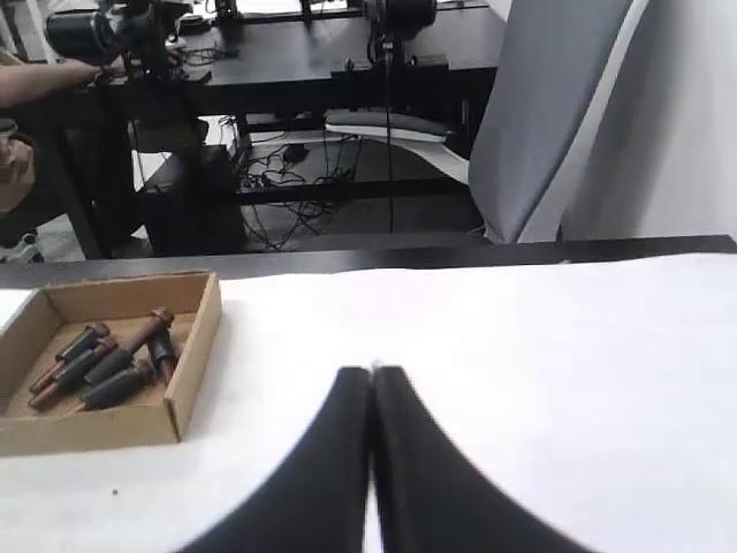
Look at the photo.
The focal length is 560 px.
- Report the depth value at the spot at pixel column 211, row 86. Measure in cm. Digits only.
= 118.3
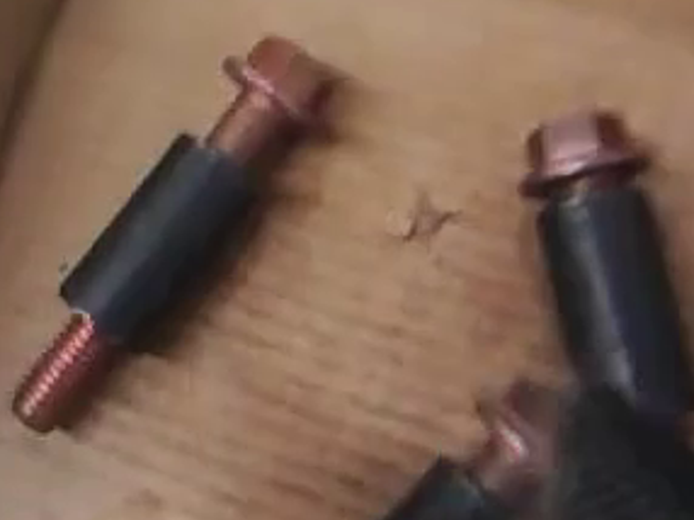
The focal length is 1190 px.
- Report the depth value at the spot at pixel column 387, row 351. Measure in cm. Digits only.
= 21.4
